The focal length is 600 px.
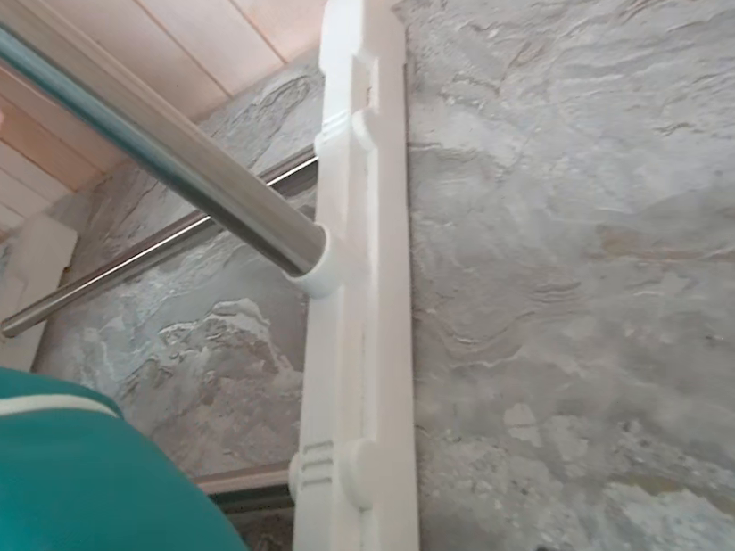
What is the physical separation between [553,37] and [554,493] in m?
0.195

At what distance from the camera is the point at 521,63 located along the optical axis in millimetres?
297

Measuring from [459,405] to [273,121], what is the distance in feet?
0.830

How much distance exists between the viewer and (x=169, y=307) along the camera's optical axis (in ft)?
1.316

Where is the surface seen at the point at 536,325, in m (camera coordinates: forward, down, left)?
(0.236, 0.017, -0.062)

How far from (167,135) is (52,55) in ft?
0.133

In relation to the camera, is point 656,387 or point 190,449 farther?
point 190,449

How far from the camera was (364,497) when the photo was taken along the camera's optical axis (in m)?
0.208

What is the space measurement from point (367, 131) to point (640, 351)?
150 millimetres

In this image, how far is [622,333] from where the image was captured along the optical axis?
21.7 cm

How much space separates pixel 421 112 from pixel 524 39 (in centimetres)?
6.1

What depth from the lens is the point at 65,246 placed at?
1.803ft

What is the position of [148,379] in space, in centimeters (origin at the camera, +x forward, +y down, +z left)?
(38.0, 6.3, 14.5)

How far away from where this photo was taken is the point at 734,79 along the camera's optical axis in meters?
0.232

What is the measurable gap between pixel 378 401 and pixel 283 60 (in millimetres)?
333

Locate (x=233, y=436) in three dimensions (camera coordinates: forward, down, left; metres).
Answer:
(0.311, 0.078, 0.072)

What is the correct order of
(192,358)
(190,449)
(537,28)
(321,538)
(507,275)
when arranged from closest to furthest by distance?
1. (321,538)
2. (507,275)
3. (537,28)
4. (190,449)
5. (192,358)

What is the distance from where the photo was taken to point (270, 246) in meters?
0.228

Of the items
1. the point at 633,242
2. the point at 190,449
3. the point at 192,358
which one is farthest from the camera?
the point at 192,358

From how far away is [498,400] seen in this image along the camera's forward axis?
0.765 feet

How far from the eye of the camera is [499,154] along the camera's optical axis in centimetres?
28.2

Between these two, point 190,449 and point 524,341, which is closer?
point 524,341

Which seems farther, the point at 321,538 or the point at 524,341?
the point at 524,341
